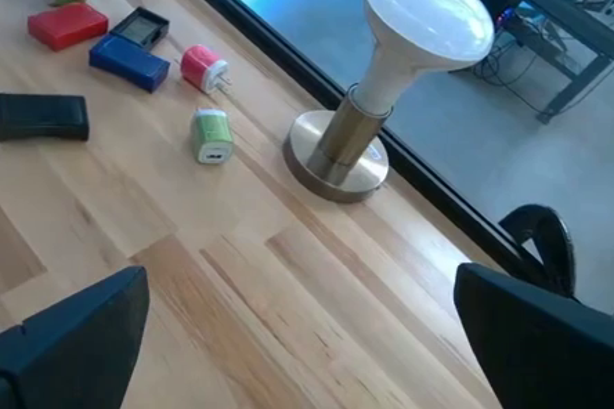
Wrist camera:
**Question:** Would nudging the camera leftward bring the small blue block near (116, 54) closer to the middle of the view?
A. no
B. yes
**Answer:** B. yes

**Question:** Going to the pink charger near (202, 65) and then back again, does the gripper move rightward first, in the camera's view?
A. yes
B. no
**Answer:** B. no

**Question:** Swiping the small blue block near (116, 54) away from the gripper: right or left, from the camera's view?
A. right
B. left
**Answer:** B. left

